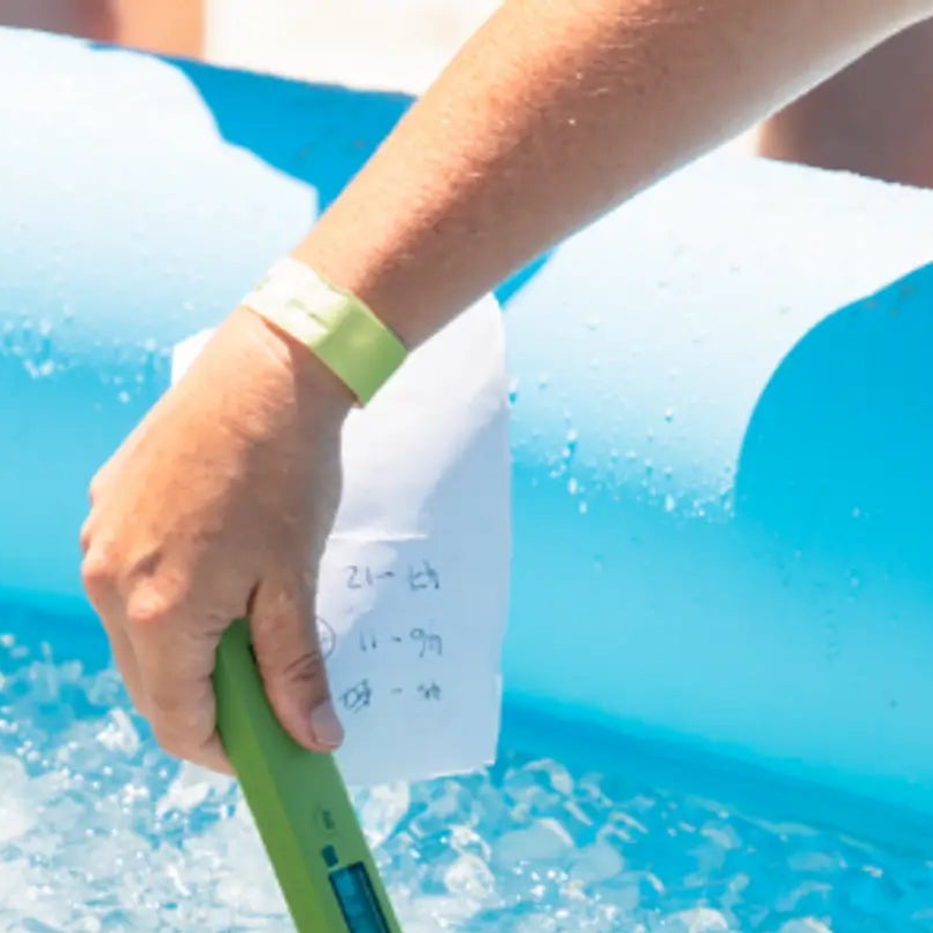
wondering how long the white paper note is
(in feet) ~0.6 ft
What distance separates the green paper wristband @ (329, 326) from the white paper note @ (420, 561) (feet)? ~0.4 ft
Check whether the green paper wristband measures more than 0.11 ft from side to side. no
